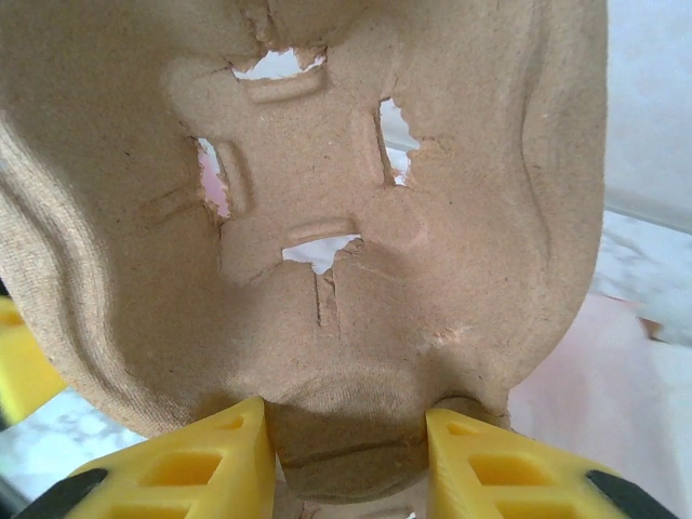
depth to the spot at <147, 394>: 0.085 m
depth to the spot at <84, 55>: 0.071 m
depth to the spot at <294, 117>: 0.096 m
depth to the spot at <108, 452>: 0.512 m
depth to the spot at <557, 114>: 0.070 m
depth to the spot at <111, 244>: 0.078 m
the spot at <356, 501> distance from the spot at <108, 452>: 0.543 m
